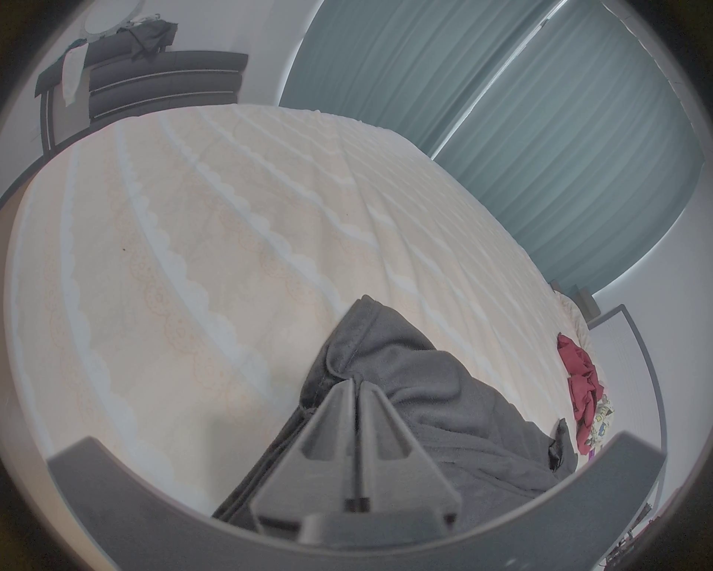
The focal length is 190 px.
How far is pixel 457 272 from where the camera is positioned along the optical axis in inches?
10.81

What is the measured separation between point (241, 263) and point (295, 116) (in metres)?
0.484

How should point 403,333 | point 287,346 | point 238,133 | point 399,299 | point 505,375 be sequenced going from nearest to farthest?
point 287,346
point 403,333
point 399,299
point 505,375
point 238,133

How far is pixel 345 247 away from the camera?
0.184 metres

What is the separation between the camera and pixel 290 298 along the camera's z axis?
131mm

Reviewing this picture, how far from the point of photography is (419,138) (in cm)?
113.8

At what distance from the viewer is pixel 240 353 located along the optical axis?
9.8 centimetres

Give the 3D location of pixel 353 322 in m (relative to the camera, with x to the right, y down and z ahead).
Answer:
(-0.002, 0.026, 0.136)

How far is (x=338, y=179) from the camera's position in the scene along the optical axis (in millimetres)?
257

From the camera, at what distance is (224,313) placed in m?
0.105

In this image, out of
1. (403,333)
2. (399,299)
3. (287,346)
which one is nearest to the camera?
(287,346)

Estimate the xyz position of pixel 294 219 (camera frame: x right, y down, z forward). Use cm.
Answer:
(-5.8, -6.3, 17.5)

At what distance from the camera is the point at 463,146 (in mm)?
1031

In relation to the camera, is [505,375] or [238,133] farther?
[238,133]

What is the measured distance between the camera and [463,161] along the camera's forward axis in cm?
108.9

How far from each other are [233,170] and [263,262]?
13.7 centimetres

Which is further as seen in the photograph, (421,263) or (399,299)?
(421,263)

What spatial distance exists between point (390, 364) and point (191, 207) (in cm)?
20.6

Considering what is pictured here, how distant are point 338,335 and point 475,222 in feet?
2.015

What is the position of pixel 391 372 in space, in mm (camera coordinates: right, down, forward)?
(25, 61, 126)

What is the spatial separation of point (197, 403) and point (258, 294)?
0.075 metres

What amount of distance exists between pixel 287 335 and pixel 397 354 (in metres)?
0.079
